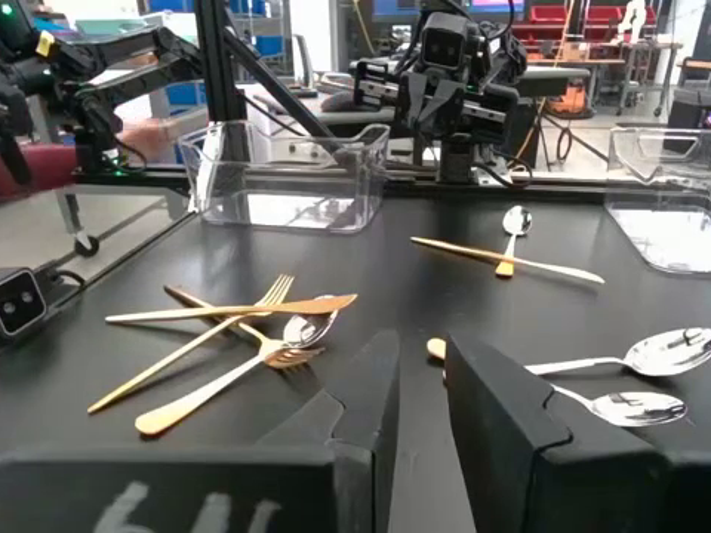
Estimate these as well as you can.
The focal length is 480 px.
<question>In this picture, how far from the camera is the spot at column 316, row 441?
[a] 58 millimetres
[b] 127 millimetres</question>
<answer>[a]</answer>
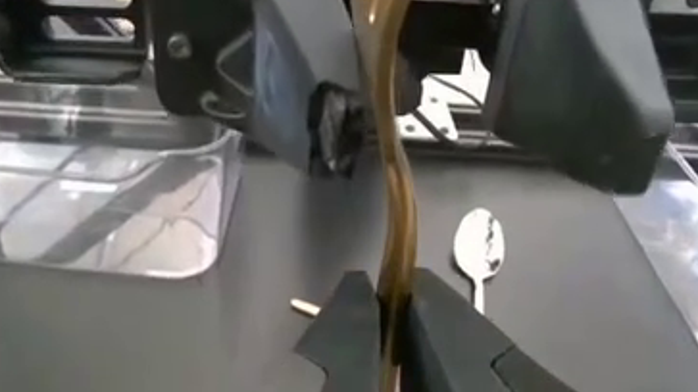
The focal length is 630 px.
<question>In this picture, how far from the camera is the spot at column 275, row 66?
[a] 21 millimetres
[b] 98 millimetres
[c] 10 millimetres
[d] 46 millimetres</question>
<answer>[b]</answer>
